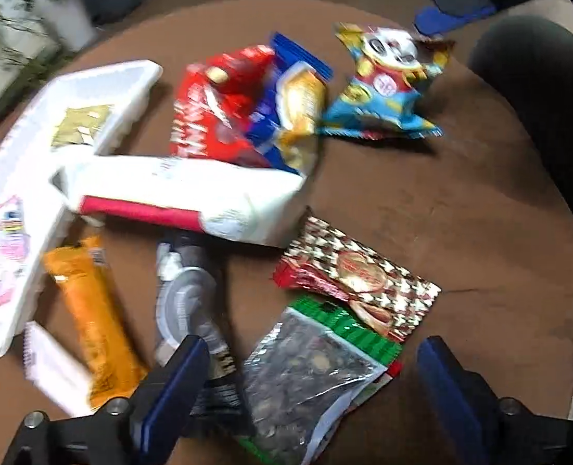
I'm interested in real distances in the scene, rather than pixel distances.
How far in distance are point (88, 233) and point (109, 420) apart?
21.4 cm

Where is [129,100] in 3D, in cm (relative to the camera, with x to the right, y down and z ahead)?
(-14.5, -12.4, 25.4)

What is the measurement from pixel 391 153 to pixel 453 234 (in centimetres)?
7.3

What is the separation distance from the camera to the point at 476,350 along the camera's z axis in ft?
0.496

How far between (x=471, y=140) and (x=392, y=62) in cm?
8.8

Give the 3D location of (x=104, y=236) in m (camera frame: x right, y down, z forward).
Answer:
(-0.148, 0.001, 0.232)

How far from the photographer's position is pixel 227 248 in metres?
0.204

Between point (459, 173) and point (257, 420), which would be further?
point (459, 173)

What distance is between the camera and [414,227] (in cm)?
18.9

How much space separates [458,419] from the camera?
6.8 centimetres

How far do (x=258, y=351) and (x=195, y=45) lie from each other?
1.146 feet

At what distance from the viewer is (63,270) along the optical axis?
194 millimetres

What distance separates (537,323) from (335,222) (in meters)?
0.151

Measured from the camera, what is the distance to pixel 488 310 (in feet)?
0.531

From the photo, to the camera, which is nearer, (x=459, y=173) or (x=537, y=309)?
(x=537, y=309)

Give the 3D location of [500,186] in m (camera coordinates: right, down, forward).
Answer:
(0.158, -0.038, 0.200)

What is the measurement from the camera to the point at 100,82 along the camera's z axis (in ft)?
0.890

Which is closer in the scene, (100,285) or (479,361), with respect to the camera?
(479,361)

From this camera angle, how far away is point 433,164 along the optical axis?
0.208m

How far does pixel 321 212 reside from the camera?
20.4 centimetres

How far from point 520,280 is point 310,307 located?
5.56 inches
